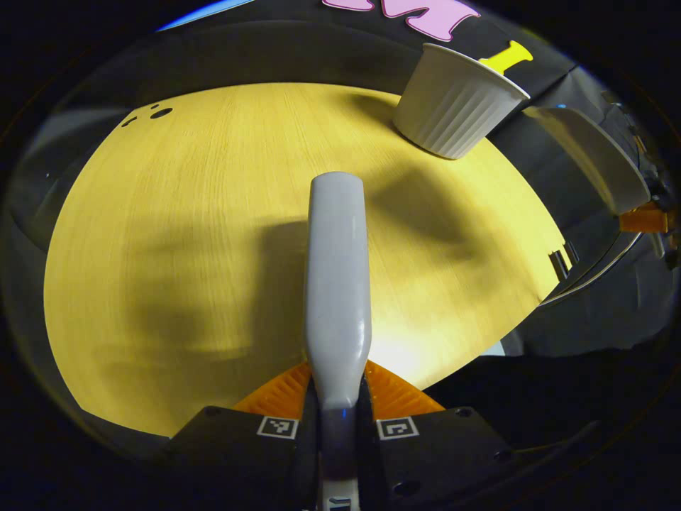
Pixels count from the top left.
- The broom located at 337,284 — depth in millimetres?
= 110
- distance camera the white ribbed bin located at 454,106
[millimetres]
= 254
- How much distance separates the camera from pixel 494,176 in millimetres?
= 421
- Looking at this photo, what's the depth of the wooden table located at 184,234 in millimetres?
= 189
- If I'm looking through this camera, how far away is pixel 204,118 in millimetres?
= 266
